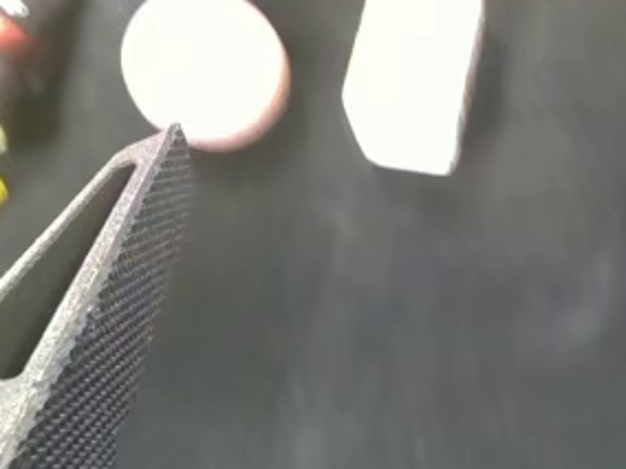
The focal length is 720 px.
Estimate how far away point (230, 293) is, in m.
0.29
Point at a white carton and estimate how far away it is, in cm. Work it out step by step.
Position in the image: (417, 56)
Opposite edges: (353, 44), (476, 69)
Span in pixels = √((476 − 353)² + (69 − 44)²) = 126 px
Physical span ≈ 5.1 cm
Depth = focal length × physical span / span in pixels = 720 × 5.1 / 126 = 29.1 cm
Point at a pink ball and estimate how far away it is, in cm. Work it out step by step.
Position in the image: (203, 62)
Opposite edges: (142, 4), (267, 129)
Span in pixels = √((267 − 142)² + (129 − 4)²) = 177 px
Physical span ≈ 7.7 cm
Depth = focal length × physical span / span in pixels = 720 × 7.7 / 177 = 31.3 cm
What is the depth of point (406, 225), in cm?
29.7
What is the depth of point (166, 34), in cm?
30.6
